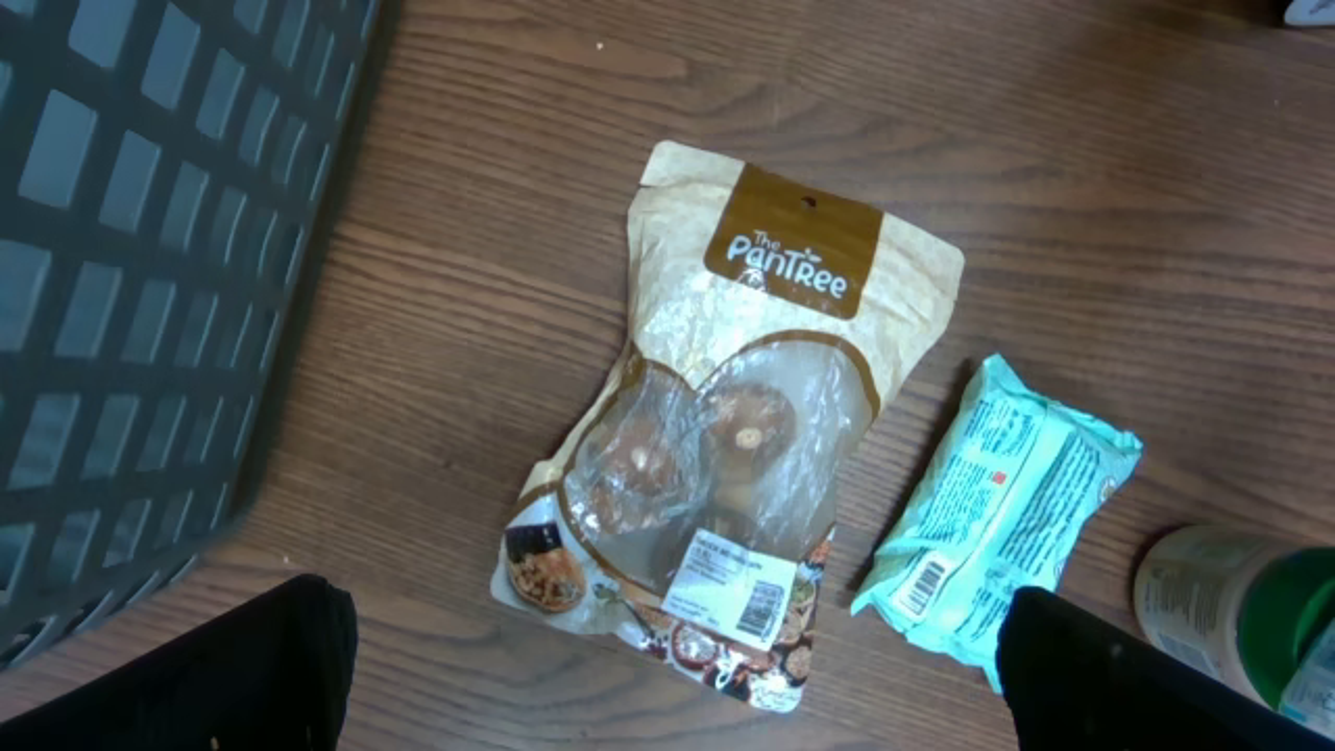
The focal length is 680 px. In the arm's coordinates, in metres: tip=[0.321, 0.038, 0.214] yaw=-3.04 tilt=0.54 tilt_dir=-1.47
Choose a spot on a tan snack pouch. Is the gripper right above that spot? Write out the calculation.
Tan snack pouch: at (664, 543)
Going straight down, the gripper lands at: (667, 495)
Offset right in the picture ≈ -0.001 m
Offset up in the picture ≈ -0.020 m
Picture right, in the arm's axes = (cos(yaw), sin(yaw)) = (cos(-3.04), sin(-3.04)) = (-0.995, -0.101)
Picture up, in the arm's axes = (-sin(yaw), cos(yaw)) = (0.101, -0.995)
Move = offset right × picture right + offset up × picture up = -0.001 × (-0.995, -0.101) + (-0.020) × (0.101, -0.995) = (-0.001, 0.020) m
Goal = tip + move = (0.321, 0.038) + (-0.001, 0.020) = (0.320, 0.058) m
Length of the move = √((-0.001)² + 0.020²) = 0.02002 m
Lined up (within 0.02 m)? 0.02002 ≥ 0.02, so no
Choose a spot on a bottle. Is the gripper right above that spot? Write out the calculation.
Bottle: at (1235, 587)
Going straight down, the gripper lands at: (667, 495)
Offset right in the picture ≈ 0.217 m
Offset up in the picture ≈ -0.031 m
Picture right, in the arm's axes = (cos(yaw), sin(yaw)) = (cos(-3.04), sin(-3.04)) = (-0.995, -0.101)
Picture up, in the arm's axes = (-sin(yaw), cos(yaw)) = (0.101, -0.995)
Move = offset right × picture right + offset up × picture up = 0.217 × (-0.995, -0.101) + (-0.031) × (0.101, -0.995) = (-0.219, 0.009) m
Goal = tip + move = (0.321, 0.038) + (-0.219, 0.009) = (0.102, 0.047) m
Length of the move = √((-0.219)² + 0.009²) = 0.219 m
Lined up (within 0.02 m)? 0.219 ≥ 0.02, so no
